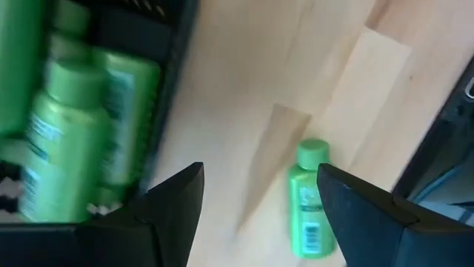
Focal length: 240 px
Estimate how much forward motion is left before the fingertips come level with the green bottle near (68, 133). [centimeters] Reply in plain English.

1.9 cm more.

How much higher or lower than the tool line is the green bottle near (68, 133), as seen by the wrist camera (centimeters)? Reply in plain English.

A correction of 1.5 cm up.

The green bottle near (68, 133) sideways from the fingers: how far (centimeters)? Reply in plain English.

From here, 9.8 cm left.

